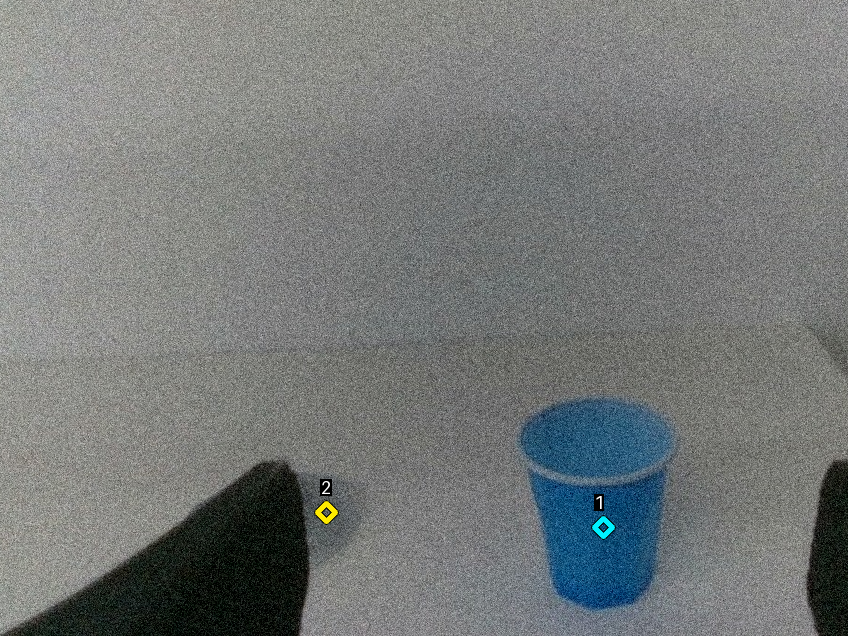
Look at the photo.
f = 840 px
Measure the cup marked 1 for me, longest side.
3.6 inches
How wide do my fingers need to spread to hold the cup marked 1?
2.2 inches
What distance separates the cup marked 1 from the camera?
14.1 inches
